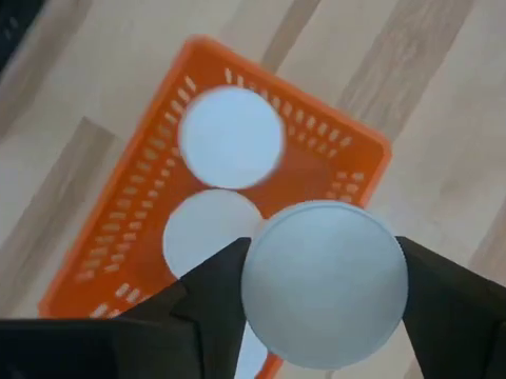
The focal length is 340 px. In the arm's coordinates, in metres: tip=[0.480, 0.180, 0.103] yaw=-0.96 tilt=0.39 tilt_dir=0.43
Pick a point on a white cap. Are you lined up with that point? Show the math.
White cap: pixel (322, 284)
Spot straight below the gripper: (320, 249)
Offset right in the picture ~ -0.002 m
Offset up in the picture ~ -0.007 m
Picture right, in the arm's axes = (cos(yaw), sin(yaw)) = (cos(-0.96), sin(-0.96)) = (0.574, -0.819)
Picture up, in the arm's axes = (-sin(yaw), cos(yaw)) = (0.819, 0.574)
Move = offset right * picture right + offset up * picture up = -0.002 * (0.574, -0.819) + (-0.007) * (0.819, 0.574) = (-0.007, -0.002) m
Target = tip + move = (0.480, 0.180) + (-0.007, -0.002) = (0.473, 0.178) m
Distance to move = sqrt((-0.007)**2 + (-0.002)**2) = 0.007 m
Lined up (within 0.02 m)? 0.007 < 0.02, so yes
